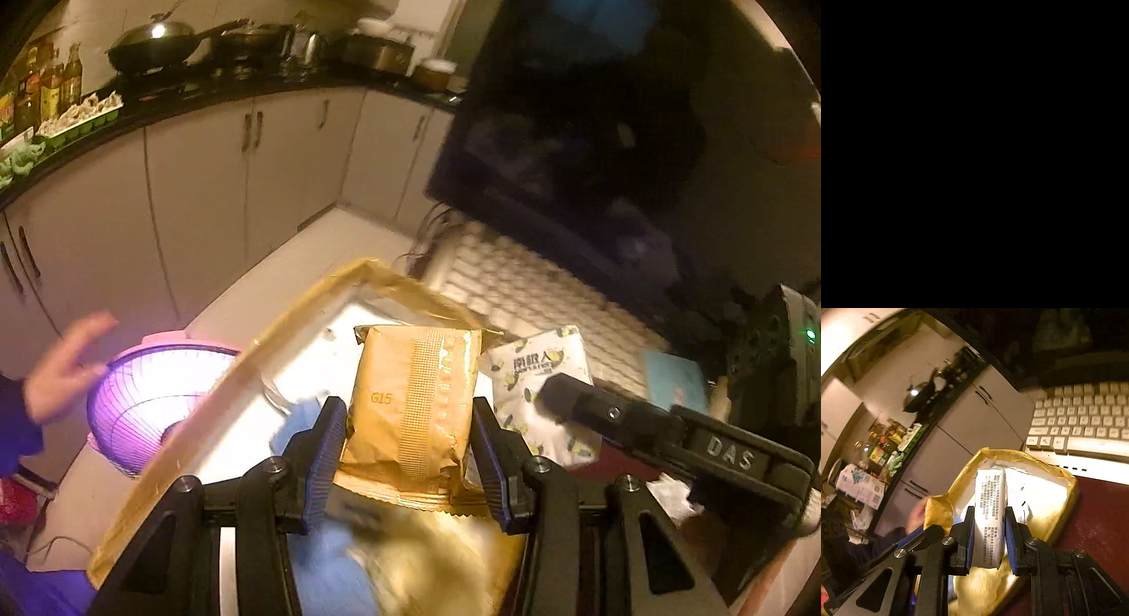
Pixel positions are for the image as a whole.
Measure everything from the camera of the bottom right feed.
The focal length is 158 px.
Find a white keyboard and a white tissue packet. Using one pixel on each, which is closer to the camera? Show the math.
White keyboard: pixel (1105, 427), depth: about 16.2 cm
White tissue packet: pixel (991, 501), depth: about 11.3 cm
Comparison: 11.3 < 16.2
Closer: white tissue packet
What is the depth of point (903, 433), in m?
0.99
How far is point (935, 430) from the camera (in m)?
0.85
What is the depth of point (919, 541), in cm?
11.8
